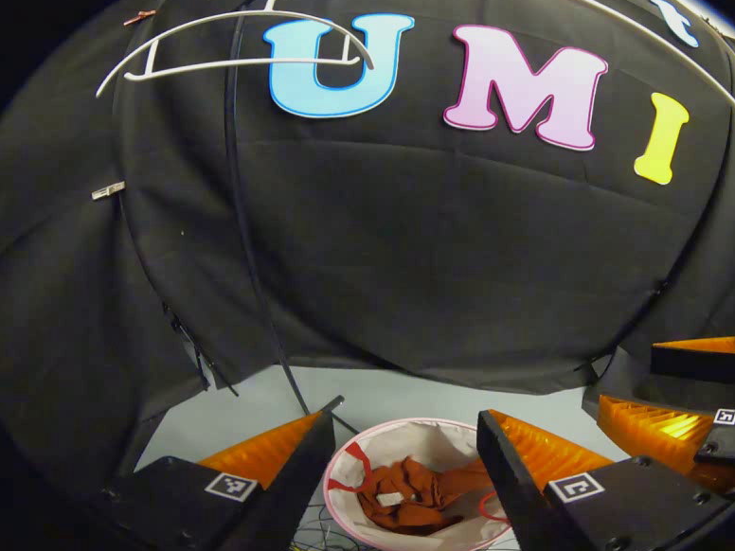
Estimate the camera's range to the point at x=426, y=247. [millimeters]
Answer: 723 millimeters.
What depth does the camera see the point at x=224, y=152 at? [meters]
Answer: That's 0.632 meters.
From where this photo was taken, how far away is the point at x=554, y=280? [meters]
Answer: It's about 0.694 meters away.
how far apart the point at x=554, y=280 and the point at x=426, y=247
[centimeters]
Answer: Around 36.4 centimeters, point to point.
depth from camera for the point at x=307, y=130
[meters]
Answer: It's roughly 0.585 meters from the lens.
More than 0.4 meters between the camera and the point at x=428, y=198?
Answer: Yes
